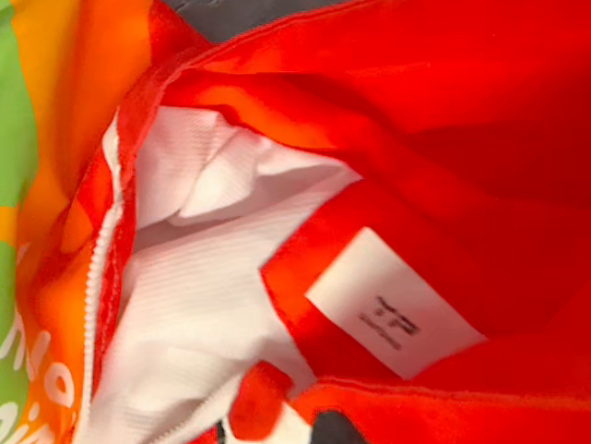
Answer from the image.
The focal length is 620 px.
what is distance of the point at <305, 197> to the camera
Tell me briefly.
About 23.3 cm from the camera.
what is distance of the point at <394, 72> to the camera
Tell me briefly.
About 22.1 cm from the camera.
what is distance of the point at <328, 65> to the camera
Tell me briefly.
About 21.9 cm from the camera.
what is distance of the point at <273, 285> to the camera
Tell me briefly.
About 23.4 cm from the camera.
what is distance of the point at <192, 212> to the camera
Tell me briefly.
About 24.9 cm from the camera.
